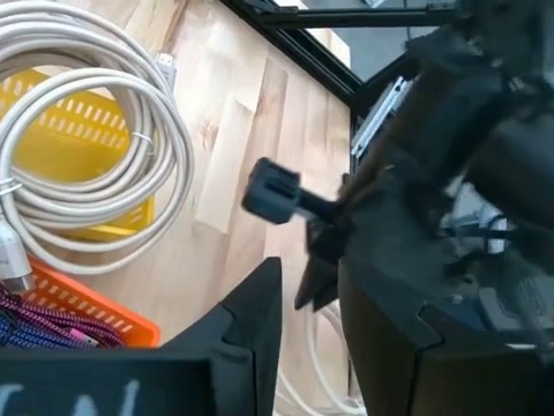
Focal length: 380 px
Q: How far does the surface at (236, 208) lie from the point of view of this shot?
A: The camera is 16.9 inches from the surface at (236, 208).
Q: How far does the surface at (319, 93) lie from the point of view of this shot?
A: The camera is 25.4 inches from the surface at (319, 93).
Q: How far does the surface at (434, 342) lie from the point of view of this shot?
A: The camera is 2.4 inches from the surface at (434, 342).
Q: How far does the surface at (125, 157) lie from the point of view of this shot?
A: The camera is 10.8 inches from the surface at (125, 157).
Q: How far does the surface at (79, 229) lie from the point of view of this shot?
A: The camera is 9.8 inches from the surface at (79, 229).
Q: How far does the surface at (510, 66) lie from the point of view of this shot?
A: The camera is 6.9 inches from the surface at (510, 66).
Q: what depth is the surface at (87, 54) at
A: It's 10.1 inches away.
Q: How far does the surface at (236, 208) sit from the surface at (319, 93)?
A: My estimate is 12.5 inches.
